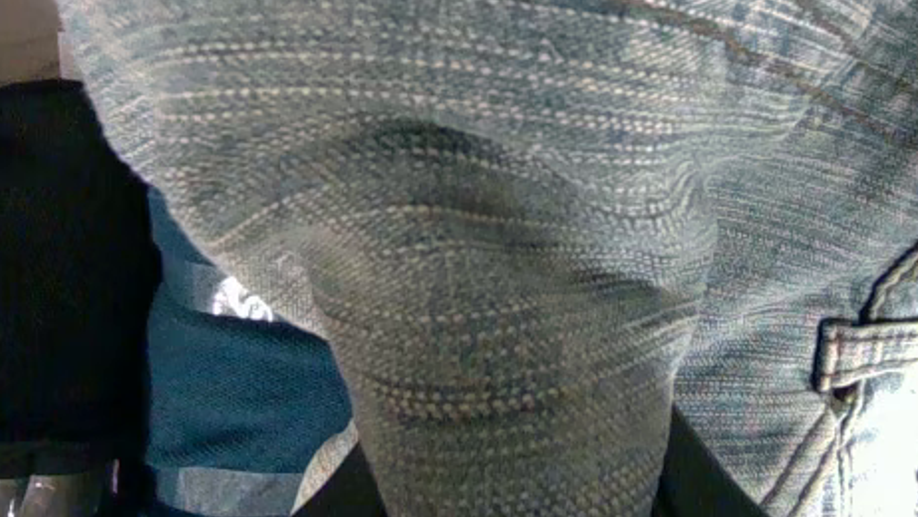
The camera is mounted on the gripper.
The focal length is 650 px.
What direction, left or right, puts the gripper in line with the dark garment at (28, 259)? left
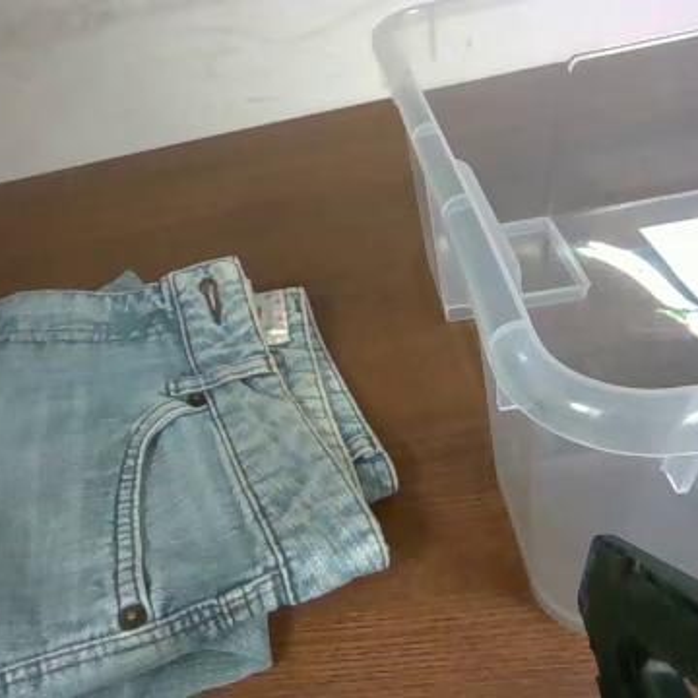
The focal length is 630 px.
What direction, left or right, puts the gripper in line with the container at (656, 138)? right
